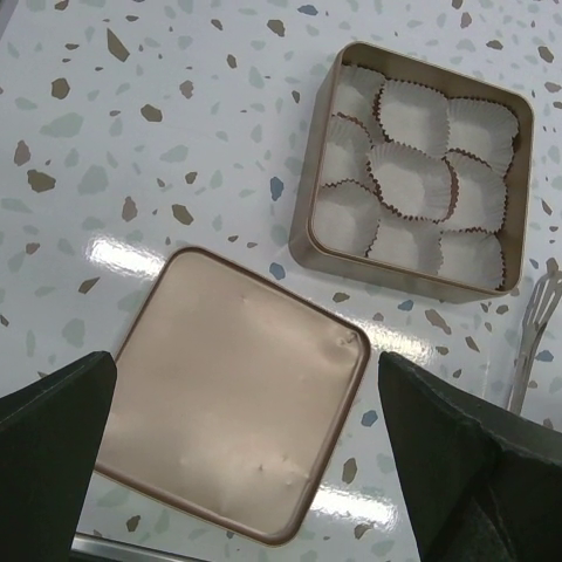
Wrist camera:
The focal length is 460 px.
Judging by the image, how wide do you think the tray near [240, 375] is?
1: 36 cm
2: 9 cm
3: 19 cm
3

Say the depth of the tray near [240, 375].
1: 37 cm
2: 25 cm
1

